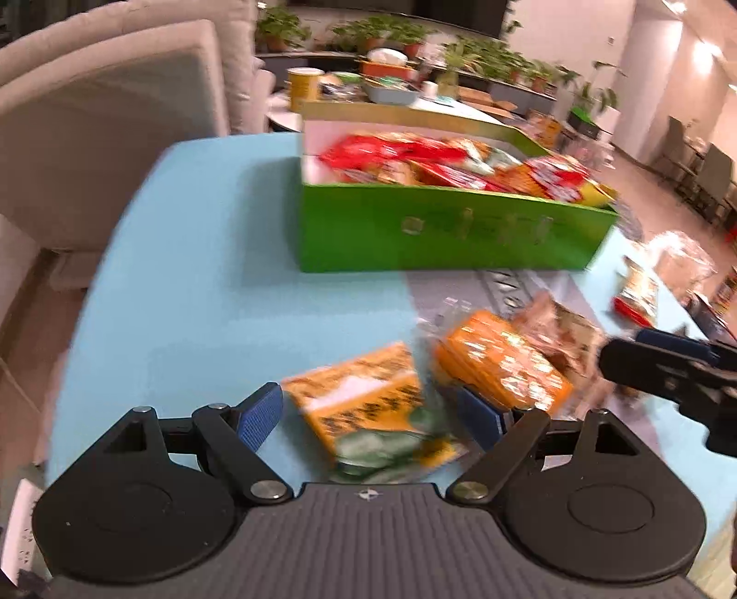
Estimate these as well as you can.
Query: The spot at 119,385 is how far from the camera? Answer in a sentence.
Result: It's roughly 15.9 cm from the lens.
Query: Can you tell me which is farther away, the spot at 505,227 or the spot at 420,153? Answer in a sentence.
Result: It would be the spot at 420,153.
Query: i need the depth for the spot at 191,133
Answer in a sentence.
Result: The spot at 191,133 sits about 39.7 cm away.
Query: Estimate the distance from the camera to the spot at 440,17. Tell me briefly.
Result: Roughly 175.0 cm from the viewpoint.
